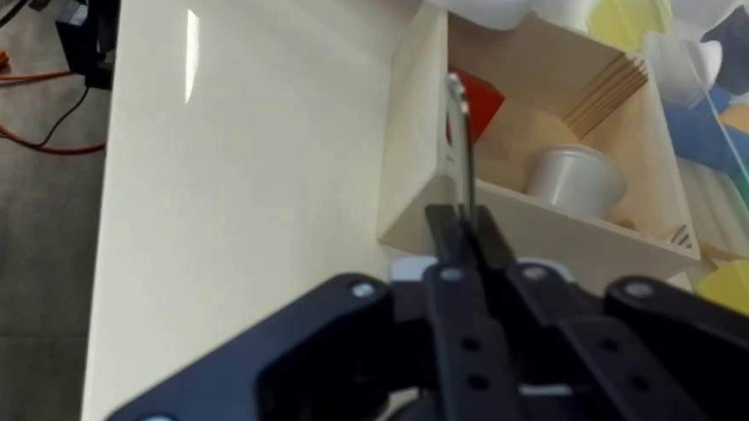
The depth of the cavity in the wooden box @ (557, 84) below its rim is 0.060 m.
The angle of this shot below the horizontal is 52 degrees.
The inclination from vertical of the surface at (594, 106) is 0 degrees.
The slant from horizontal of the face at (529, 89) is 89 degrees.
